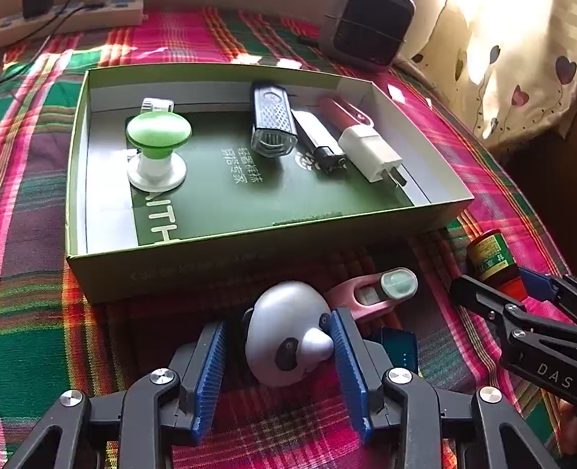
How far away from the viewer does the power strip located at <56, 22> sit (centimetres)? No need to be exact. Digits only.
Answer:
23
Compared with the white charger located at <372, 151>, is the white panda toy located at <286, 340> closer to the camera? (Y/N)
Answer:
Y
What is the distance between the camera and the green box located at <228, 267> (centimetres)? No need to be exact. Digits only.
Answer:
13
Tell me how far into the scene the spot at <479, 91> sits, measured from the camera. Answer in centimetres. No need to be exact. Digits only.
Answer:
50
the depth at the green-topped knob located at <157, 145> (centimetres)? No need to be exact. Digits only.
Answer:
13
